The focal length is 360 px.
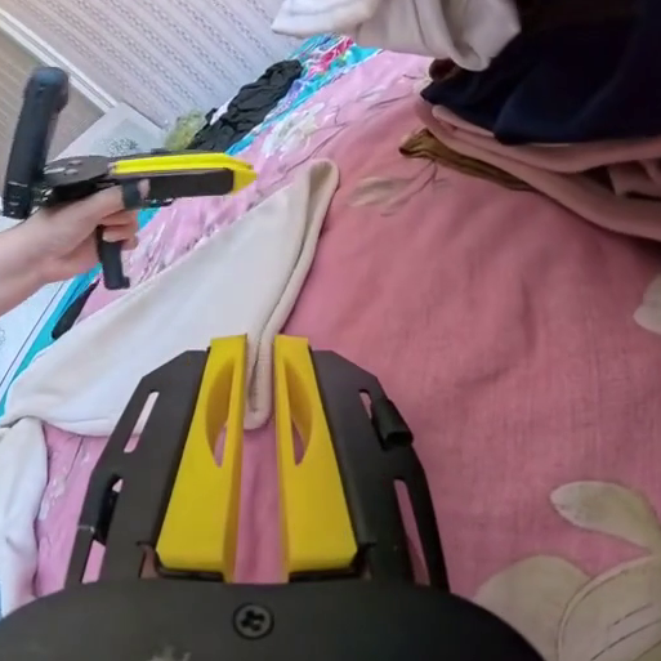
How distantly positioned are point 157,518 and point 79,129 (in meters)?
2.094

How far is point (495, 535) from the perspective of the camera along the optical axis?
0.089 metres

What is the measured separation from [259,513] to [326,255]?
14.9 cm

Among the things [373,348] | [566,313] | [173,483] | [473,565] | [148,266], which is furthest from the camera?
[148,266]

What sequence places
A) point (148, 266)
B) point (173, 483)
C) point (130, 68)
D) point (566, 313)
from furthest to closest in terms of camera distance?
1. point (130, 68)
2. point (148, 266)
3. point (566, 313)
4. point (173, 483)

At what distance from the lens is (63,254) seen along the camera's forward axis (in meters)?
0.231

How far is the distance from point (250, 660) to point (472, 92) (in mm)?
213

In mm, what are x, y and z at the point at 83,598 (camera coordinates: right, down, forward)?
(-36, 42, 37)

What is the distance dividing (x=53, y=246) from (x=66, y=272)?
0.098 feet

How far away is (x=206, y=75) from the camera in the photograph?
4.487 feet

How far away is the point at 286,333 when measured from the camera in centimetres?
19.6

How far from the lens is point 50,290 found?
44.05 inches

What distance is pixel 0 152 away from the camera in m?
1.058

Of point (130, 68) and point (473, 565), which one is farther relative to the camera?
point (130, 68)

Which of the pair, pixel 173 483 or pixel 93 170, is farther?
pixel 93 170

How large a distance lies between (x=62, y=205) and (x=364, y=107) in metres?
0.287

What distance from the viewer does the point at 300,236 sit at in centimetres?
23.4

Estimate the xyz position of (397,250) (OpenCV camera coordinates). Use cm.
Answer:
(3.5, -4.0, 18.4)

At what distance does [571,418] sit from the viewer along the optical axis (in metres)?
0.095

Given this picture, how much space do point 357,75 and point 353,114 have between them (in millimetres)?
177

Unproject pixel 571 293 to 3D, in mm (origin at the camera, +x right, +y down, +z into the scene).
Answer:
(86, -13, 116)

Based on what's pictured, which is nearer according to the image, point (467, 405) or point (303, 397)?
point (303, 397)

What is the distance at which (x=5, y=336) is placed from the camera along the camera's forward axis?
3.151 ft
